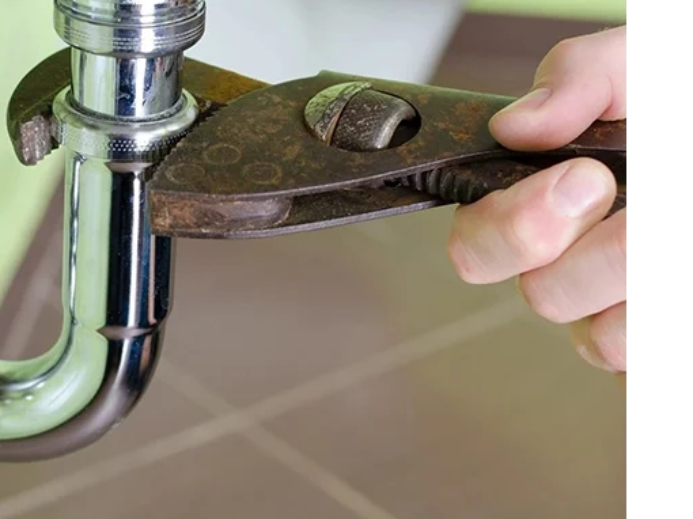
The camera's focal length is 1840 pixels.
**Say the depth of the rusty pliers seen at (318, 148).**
20.6in

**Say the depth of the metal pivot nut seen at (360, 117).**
21.0in

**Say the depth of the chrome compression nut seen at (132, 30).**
20.1in

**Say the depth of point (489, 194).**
21.1in

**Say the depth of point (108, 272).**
21.8in

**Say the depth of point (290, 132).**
20.9in

